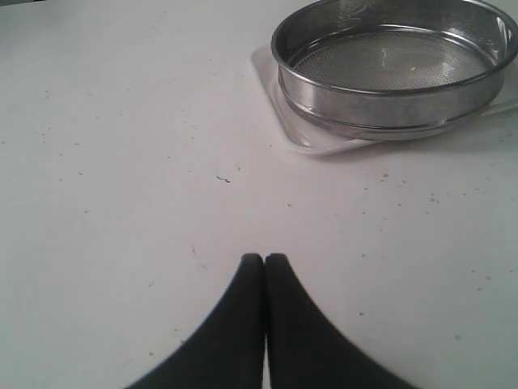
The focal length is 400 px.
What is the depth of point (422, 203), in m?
0.289
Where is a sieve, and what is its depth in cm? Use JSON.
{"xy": [389, 100], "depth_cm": 28.7}
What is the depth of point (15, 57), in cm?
52.8
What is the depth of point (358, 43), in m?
0.442
